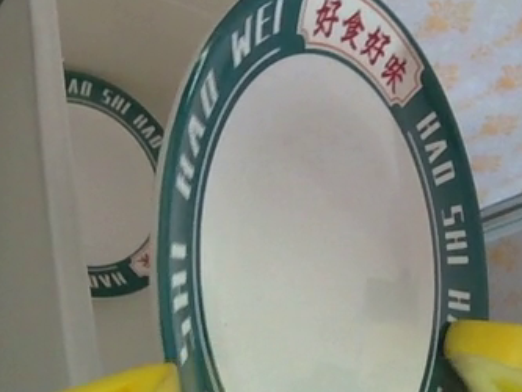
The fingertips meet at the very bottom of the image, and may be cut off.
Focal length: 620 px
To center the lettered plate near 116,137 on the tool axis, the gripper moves 160 millimeters to the left and 127 millimeters down.
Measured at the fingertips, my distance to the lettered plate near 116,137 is 435 millimeters.
